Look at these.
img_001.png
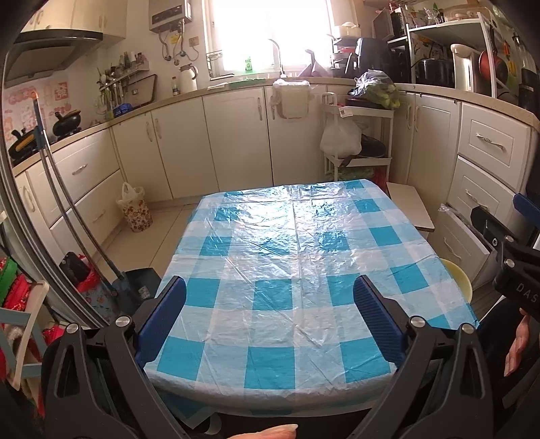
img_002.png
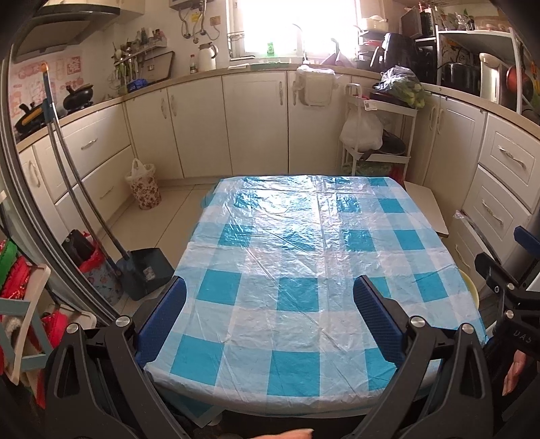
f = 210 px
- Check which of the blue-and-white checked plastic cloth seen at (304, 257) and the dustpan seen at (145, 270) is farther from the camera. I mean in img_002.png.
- The dustpan
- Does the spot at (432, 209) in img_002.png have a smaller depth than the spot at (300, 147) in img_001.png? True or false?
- True
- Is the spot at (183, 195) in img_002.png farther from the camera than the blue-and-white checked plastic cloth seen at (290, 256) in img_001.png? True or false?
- True
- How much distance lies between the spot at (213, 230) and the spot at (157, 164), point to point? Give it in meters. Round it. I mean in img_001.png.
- 1.12 m
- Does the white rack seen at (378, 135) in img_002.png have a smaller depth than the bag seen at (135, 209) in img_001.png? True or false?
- True
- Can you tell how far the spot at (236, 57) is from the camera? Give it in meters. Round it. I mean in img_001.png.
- 1.36 m
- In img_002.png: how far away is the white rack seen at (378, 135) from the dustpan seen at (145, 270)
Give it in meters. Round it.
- 1.29 m
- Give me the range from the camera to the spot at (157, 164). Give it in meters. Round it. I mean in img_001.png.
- 1.26 m
